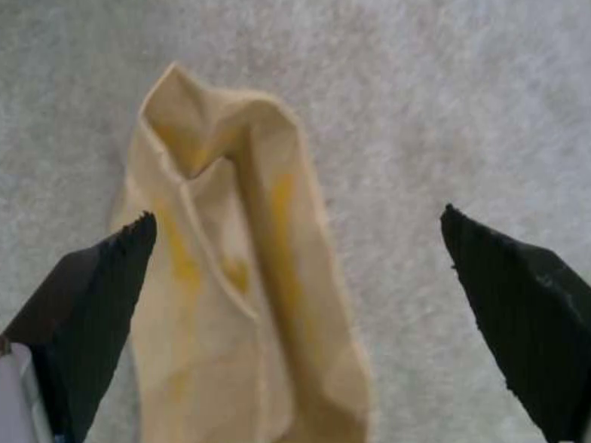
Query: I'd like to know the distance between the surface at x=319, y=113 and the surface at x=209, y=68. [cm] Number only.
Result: 9.0
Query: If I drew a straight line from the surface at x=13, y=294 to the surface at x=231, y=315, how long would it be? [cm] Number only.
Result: 11.9
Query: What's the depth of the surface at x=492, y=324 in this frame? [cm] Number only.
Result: 10.5
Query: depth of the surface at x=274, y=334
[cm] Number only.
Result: 23.5
